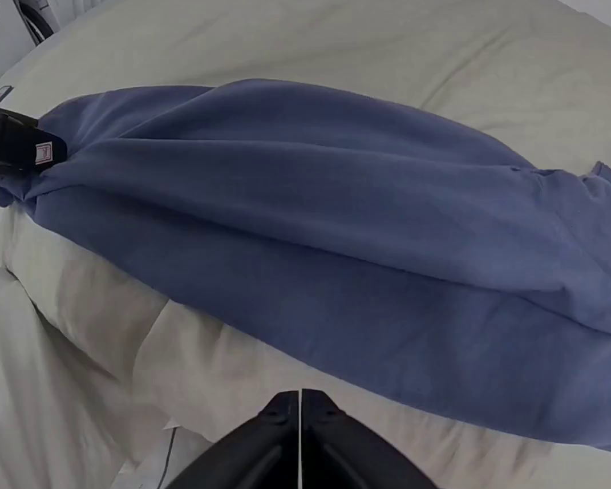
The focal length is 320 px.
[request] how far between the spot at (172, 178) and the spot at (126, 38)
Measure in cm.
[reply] ~42.5 cm
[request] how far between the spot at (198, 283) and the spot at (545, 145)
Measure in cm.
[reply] ~26.8 cm
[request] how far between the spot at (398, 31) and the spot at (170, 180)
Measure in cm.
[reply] ~30.3 cm
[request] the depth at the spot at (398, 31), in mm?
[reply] ~307 mm
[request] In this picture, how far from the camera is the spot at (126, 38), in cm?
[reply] ~40.0 cm
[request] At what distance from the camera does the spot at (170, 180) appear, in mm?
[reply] ~174 mm
